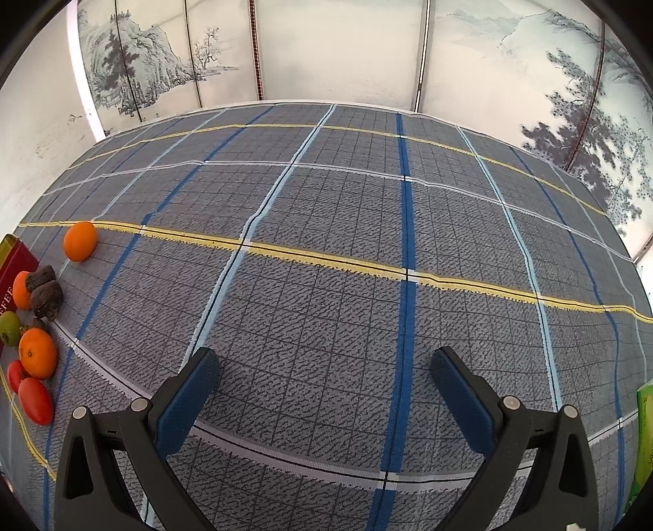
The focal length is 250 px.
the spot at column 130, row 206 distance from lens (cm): 19.4
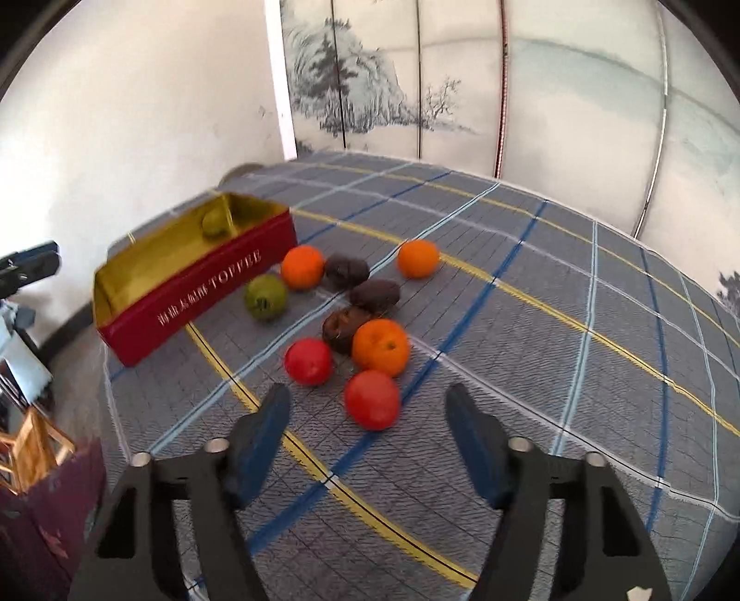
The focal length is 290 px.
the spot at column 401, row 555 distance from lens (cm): 10.2
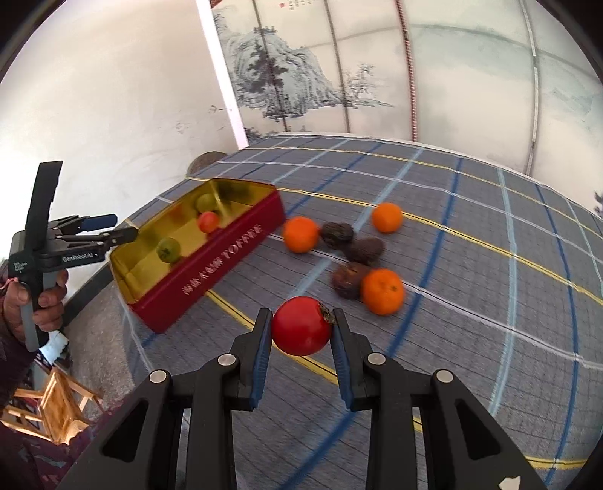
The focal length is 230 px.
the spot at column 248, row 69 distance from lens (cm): 122.7
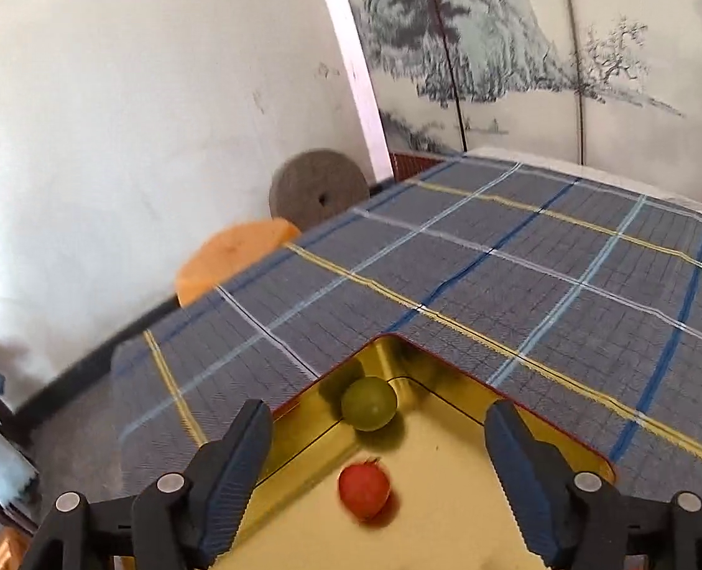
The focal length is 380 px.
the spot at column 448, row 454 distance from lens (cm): 21.7
